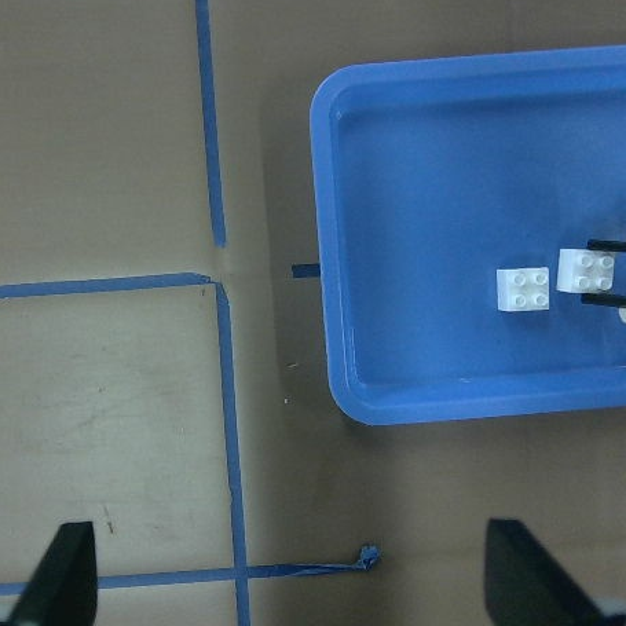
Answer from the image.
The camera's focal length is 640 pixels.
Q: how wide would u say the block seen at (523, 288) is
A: Around 3.7 cm.
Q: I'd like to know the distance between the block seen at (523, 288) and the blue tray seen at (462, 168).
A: Around 10.3 cm.
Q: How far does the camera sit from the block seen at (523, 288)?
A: Around 48.1 cm.
